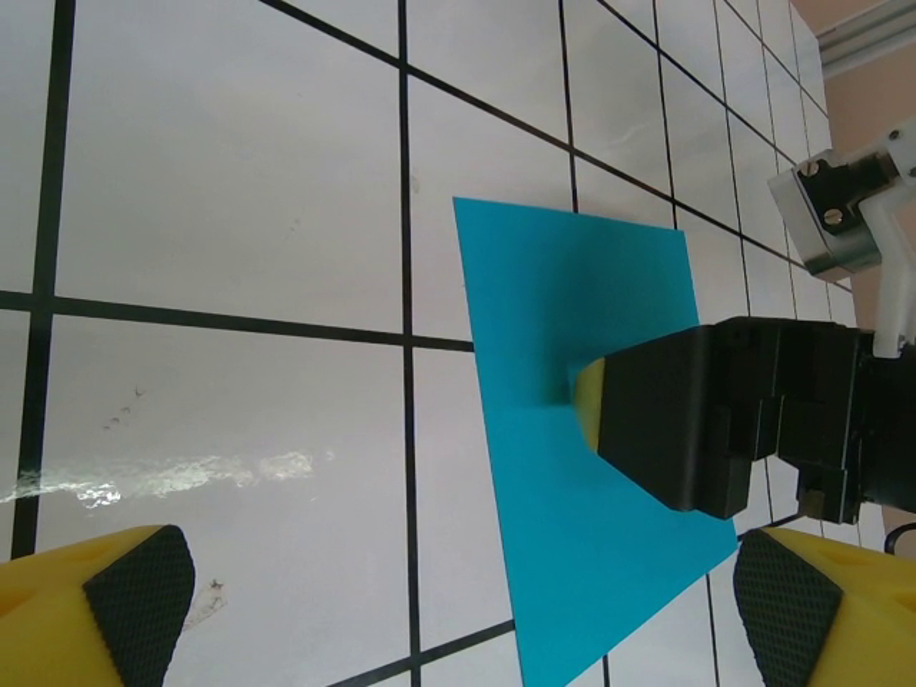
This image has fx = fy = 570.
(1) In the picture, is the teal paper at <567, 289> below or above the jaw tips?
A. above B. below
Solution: A.
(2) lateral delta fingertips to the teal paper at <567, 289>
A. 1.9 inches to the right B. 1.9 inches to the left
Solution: A.
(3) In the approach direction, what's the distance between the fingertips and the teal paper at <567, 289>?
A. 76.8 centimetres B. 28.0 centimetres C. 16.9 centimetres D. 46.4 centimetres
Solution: C.
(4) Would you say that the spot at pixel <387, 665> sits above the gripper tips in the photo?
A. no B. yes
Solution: A.
